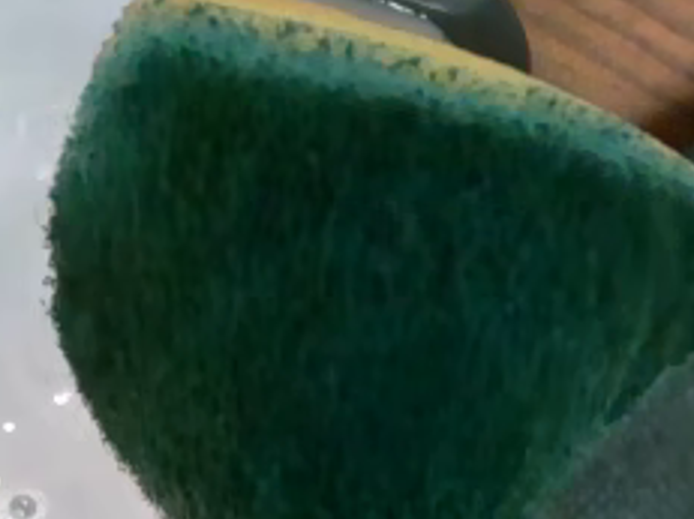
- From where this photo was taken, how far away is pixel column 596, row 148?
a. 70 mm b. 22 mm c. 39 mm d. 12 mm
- a
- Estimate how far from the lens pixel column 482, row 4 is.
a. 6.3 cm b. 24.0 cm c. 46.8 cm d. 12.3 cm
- b
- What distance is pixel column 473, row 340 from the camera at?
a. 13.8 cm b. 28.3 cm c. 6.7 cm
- c
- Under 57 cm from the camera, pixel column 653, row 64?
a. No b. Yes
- b
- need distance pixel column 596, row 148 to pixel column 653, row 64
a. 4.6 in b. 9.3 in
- b
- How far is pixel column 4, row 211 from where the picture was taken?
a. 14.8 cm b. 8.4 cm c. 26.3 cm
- c
